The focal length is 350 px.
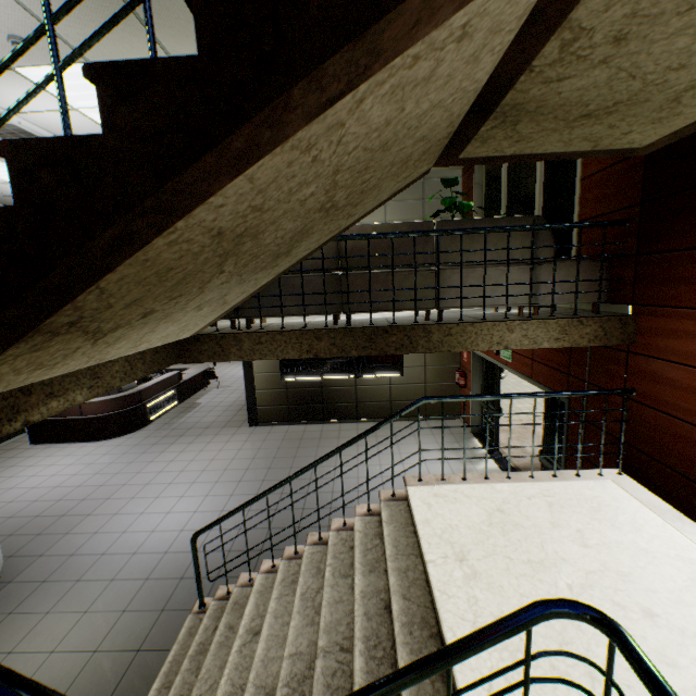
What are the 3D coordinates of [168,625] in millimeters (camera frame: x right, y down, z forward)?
(-2180, 3365, 4215)

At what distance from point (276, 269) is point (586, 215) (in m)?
3.86

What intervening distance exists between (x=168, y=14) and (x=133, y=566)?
7.01m

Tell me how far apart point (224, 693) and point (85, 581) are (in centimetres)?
347

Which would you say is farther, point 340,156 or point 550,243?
point 550,243

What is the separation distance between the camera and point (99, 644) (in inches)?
159

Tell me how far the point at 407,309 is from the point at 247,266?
207 centimetres

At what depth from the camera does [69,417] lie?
9.62 metres

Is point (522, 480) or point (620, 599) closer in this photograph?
point (620, 599)

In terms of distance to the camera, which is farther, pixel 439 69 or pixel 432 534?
pixel 432 534

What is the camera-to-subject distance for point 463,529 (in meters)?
3.11

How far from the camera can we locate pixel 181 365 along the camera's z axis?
15891mm

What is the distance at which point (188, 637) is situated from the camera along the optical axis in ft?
12.7

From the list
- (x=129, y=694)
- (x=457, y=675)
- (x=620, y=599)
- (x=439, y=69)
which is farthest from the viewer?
(x=129, y=694)

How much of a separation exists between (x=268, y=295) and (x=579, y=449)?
3.82 m

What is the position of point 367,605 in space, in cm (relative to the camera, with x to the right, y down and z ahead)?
(15, 207, 280)

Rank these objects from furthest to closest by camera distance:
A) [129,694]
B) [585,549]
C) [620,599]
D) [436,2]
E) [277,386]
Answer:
[277,386]
[129,694]
[585,549]
[620,599]
[436,2]

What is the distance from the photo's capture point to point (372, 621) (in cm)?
266

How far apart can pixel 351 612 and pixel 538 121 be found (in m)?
4.14

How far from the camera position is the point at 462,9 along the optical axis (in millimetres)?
1098

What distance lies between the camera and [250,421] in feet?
33.8

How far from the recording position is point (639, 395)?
11.8ft

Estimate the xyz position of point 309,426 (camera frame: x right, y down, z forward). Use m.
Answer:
(-1.12, 2.29, 10.12)
